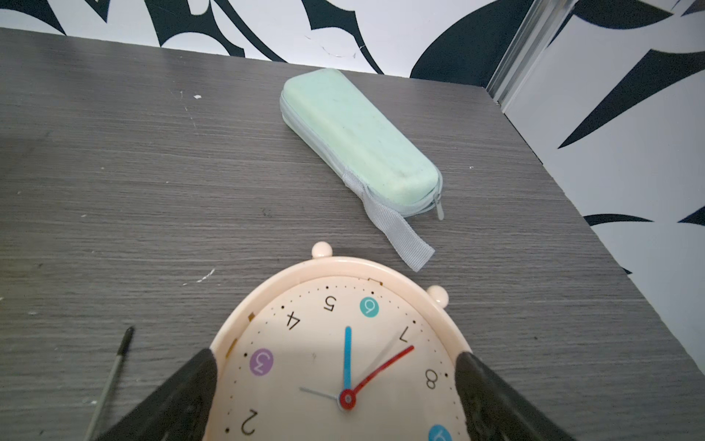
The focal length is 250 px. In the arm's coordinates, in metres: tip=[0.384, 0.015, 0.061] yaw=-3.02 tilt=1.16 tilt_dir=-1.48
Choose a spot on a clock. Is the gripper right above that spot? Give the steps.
Clock: pixel (339, 355)
Going straight down, the gripper lands at: (332, 375)
Gap right in the picture ≈ 0.003 m
Gap up in the picture ≈ 0.008 m
Picture right, in the arm's axes = (cos(yaw), sin(yaw)) = (cos(-3.02), sin(-3.02)) = (-0.993, -0.121)
Picture up, in the arm's axes = (-sin(yaw), cos(yaw)) = (0.121, -0.993)
Move = gap right × picture right + gap up × picture up = 0.003 × (-0.993, -0.121) + 0.008 × (0.121, -0.993) = (-0.002, -0.008) m
New position = tip + move = (0.384, 0.015) + (-0.002, -0.008) = (0.382, 0.007) m
Length of the move = √((-0.002)² + (-0.008)²) = 0.008 m
Lined up (within 0.02 m)? 0.008 < 0.02, so yes
